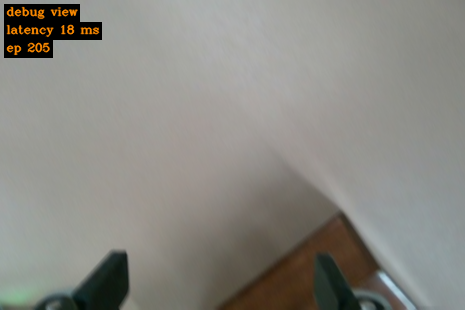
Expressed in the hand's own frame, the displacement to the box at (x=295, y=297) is 8.0 cm to the right, 14.7 cm down and 22.5 cm forward.
